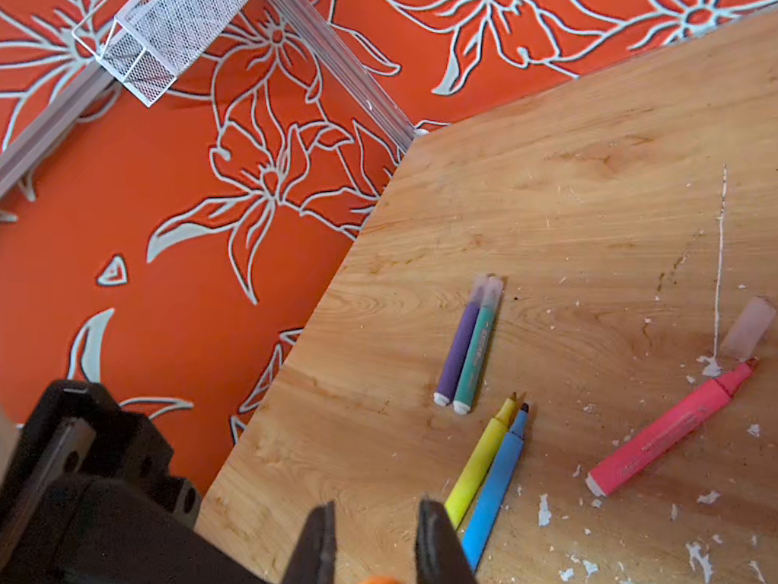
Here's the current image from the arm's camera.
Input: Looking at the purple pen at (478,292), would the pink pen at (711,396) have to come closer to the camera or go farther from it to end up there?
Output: farther
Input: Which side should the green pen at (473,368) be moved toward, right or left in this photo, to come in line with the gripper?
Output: left
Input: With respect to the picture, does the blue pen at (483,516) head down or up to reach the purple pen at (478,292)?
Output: up
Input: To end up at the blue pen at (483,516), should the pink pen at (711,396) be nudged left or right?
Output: left
